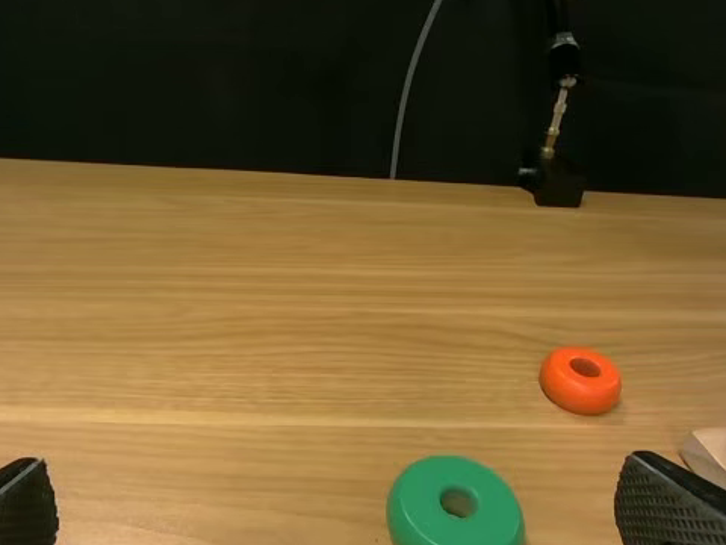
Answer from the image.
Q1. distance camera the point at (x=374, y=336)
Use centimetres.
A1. 38.0

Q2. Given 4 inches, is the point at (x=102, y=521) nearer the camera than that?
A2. No

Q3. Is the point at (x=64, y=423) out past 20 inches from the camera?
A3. No

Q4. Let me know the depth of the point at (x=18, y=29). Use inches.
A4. 23.7

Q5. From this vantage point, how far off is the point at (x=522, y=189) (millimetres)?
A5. 635

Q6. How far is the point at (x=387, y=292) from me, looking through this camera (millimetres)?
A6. 428

